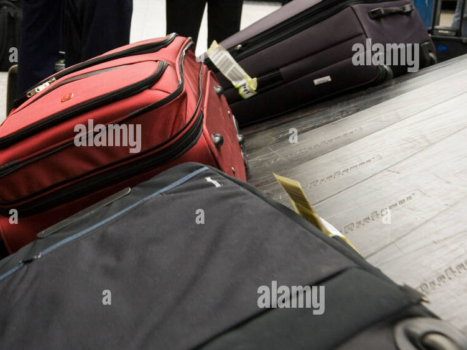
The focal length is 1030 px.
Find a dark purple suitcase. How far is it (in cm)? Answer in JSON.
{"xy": [325, 47], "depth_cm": 268.7}
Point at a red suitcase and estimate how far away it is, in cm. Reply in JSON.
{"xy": [105, 133], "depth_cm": 184.6}
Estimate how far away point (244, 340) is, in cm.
142.9
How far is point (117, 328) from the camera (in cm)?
146.7
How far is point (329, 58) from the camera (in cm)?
267.8
